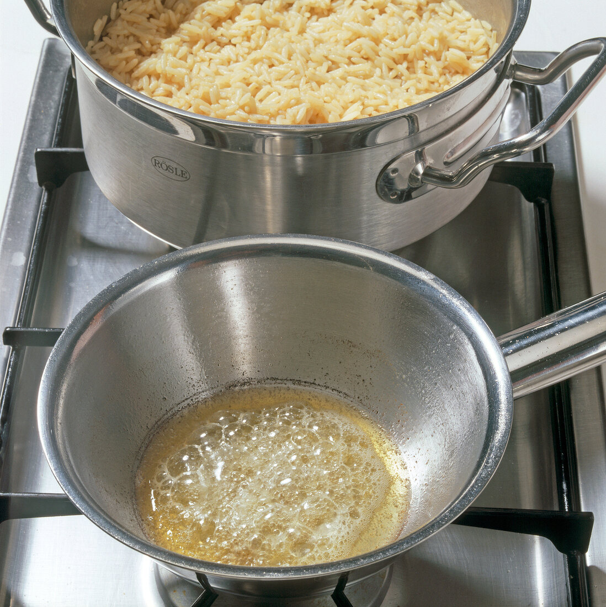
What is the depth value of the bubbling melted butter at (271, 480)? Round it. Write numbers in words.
Fifty-one centimetres
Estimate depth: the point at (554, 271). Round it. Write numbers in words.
Sixty centimetres
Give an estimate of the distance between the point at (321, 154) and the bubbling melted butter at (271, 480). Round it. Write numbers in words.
Fifteen centimetres
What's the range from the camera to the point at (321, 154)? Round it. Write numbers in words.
Fifty-two centimetres
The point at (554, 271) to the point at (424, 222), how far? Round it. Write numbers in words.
Eight centimetres
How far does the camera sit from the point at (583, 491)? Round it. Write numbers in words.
Fifty-three centimetres
